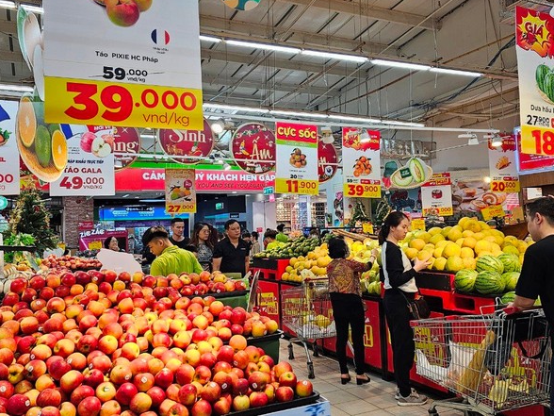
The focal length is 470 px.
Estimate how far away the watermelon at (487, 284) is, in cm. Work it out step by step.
Edges: (474, 283), (505, 283)
True span ≈ 26.7 cm
Span in pixels = 505 - 474 = 31 px
Distance from the camera = focal length · true span / span in pixels = 470 · 26.7 / 31 = 404.8 cm
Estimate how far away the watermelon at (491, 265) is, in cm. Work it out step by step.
Edges: (475, 263), (503, 265)
True span ≈ 26.1 cm
Span in pixels = √((503 - 475)² + (265 - 263)²) = 28 px
Distance from the camera = focal length · true span / span in pixels = 470 · 26.1 / 28 = 438.1 cm
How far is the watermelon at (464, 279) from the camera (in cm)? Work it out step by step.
Edges: (466, 268), (466, 293)
True span ≈ 22.2 cm
Span in pixels = 293 - 268 = 25 px
Distance from the camera = focal length · true span / span in pixels = 470 · 22.2 / 25 = 417.4 cm
